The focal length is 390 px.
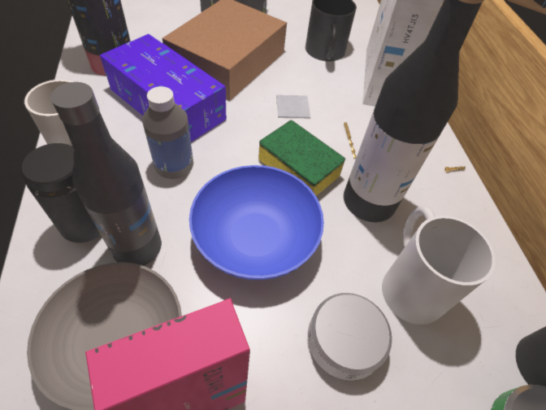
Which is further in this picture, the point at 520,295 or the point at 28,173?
the point at 520,295

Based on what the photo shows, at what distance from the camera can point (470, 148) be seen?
0.688m

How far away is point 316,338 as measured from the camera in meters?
0.396

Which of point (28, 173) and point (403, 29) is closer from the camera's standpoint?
point (28, 173)

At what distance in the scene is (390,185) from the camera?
461mm

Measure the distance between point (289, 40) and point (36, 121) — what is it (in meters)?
0.486

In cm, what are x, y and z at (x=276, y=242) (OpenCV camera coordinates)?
(0.5, 4.8, 49.2)

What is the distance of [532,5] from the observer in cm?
155.1

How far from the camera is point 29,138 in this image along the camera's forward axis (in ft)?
5.082

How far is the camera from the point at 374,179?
0.463 m

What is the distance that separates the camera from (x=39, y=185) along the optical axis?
383mm

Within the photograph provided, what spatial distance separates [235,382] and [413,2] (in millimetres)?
514

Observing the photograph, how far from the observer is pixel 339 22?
0.670m

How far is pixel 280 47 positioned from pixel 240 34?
9.1cm

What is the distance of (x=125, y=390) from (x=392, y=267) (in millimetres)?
318

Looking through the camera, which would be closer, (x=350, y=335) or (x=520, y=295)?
(x=350, y=335)

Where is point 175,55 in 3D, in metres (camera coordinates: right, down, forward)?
(-0.150, -0.231, 0.602)
